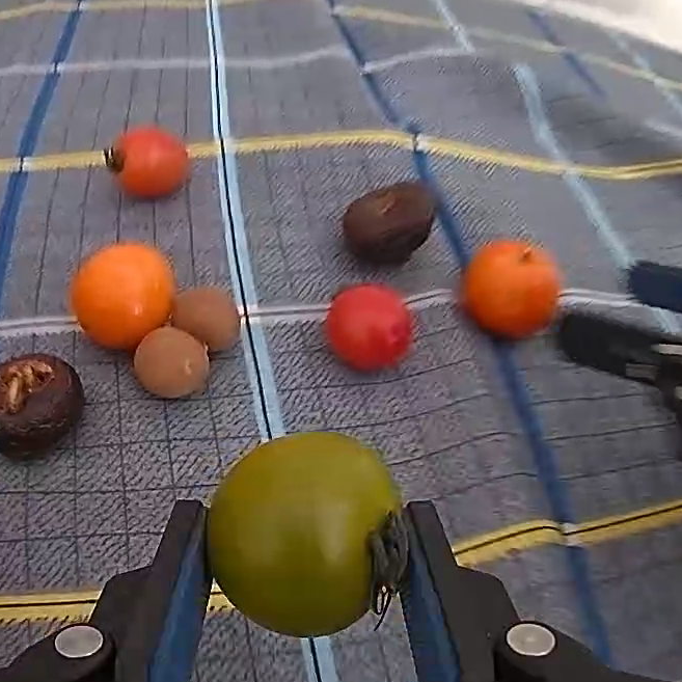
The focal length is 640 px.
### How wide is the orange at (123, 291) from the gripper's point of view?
~4.0 cm

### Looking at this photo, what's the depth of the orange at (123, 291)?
~21.3 cm

